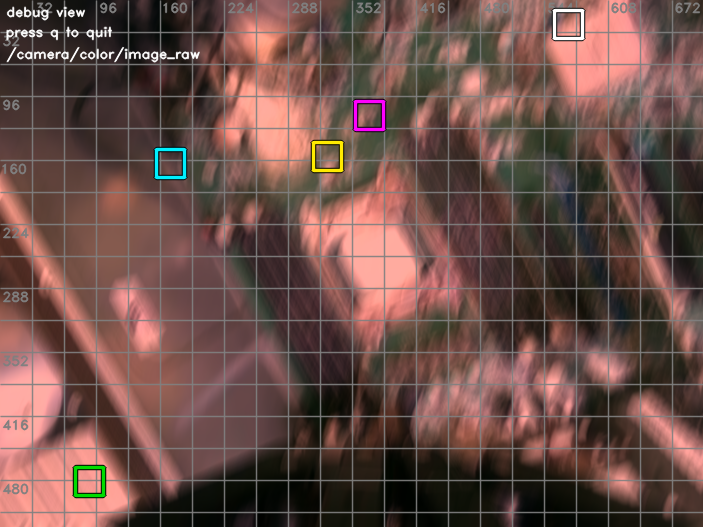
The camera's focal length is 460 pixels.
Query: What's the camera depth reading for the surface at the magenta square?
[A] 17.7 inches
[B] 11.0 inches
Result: B
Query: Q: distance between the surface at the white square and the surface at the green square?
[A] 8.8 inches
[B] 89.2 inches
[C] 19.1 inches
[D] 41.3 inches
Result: C
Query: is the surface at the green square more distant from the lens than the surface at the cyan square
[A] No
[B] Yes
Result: B
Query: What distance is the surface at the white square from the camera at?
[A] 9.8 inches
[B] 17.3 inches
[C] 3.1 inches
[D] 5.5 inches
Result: A
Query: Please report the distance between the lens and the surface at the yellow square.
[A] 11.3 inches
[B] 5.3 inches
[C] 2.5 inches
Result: A
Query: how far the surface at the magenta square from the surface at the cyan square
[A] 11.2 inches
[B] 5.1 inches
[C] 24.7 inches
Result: B
